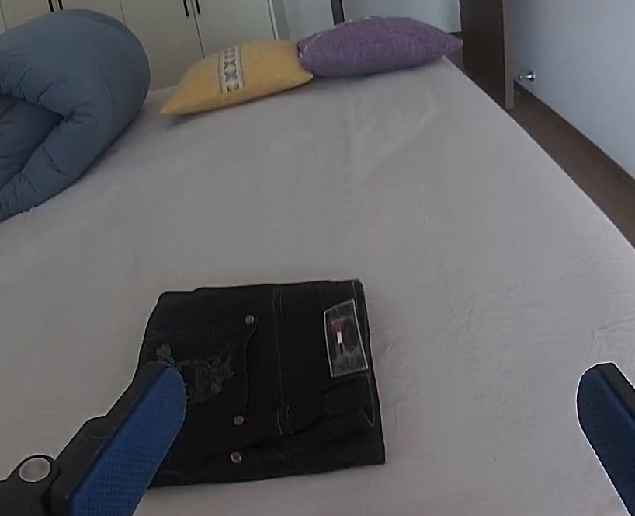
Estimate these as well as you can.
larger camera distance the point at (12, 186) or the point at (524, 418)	The point at (12, 186).
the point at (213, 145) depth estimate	1070 mm.
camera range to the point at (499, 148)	799 mm.
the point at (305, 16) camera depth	2742 mm.
